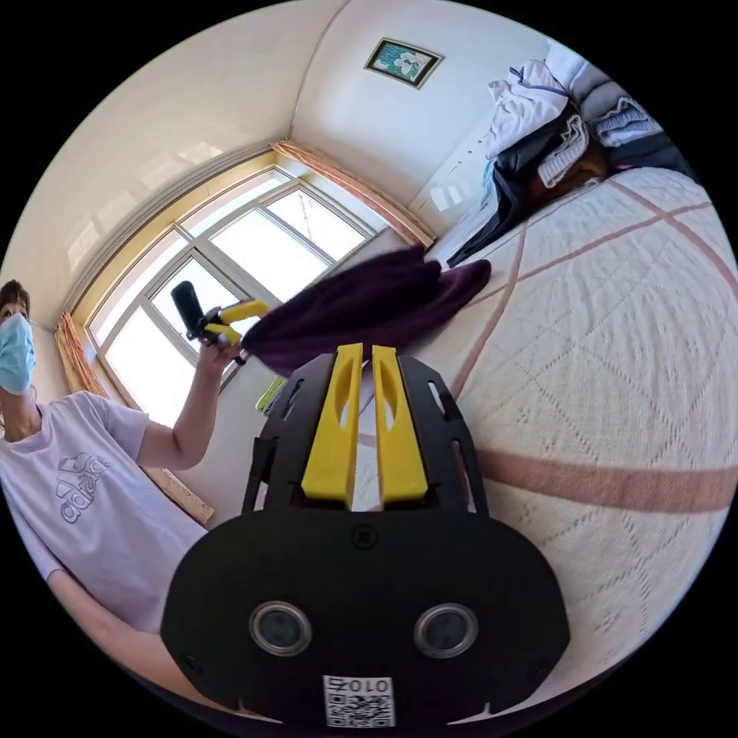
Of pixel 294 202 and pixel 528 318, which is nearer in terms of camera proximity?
pixel 528 318

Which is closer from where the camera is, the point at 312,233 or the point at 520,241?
the point at 520,241

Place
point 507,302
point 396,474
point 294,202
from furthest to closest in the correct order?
point 294,202
point 507,302
point 396,474

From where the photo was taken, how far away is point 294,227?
160.4 centimetres

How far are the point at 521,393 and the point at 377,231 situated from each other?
2258 mm

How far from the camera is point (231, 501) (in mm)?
1052

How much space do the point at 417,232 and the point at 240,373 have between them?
1.764m

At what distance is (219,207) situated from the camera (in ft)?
4.170

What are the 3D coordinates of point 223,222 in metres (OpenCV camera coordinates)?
(-1.279, -1.333, 1.313)

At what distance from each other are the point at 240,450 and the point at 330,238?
186.0 centimetres

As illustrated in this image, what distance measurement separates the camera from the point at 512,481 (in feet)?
0.217

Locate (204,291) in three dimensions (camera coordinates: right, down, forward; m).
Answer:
(-1.268, -0.647, 1.280)

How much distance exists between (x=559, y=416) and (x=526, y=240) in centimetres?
27.2

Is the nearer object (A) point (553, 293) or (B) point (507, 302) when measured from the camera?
(A) point (553, 293)

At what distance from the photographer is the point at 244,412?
1162 mm

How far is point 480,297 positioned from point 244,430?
1.355 metres

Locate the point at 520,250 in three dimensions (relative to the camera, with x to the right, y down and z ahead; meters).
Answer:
(0.183, -0.154, 0.199)

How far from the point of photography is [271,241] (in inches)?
59.30

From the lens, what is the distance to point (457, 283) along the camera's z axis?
0.795ft

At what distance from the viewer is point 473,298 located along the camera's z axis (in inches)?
8.88

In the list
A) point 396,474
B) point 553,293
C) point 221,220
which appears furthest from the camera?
point 221,220

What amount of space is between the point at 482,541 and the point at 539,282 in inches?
7.09

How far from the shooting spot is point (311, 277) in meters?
1.604
